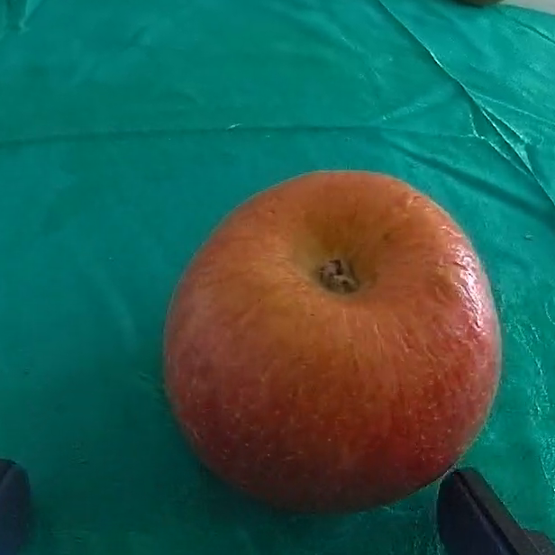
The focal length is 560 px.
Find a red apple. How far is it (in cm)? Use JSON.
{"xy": [331, 342], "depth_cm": 8.0}
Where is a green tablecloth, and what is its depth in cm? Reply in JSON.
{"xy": [77, 102], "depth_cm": 21.4}
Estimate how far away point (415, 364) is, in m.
0.080
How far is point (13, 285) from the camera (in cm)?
15.3
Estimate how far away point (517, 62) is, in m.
0.270
